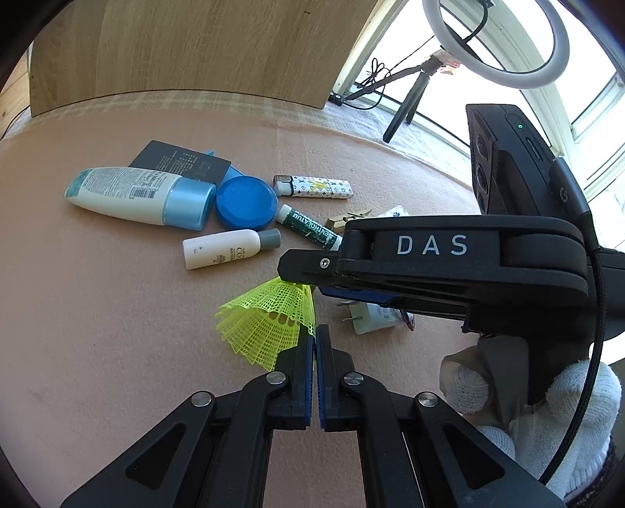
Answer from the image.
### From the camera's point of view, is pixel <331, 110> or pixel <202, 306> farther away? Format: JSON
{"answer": "pixel <331, 110>"}

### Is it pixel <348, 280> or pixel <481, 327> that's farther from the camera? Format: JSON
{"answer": "pixel <348, 280>"}

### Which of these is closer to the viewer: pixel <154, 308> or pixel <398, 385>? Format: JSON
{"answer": "pixel <154, 308>"}

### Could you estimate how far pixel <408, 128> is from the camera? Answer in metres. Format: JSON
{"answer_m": 0.443}

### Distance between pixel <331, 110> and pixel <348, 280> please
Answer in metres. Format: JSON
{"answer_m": 0.350}

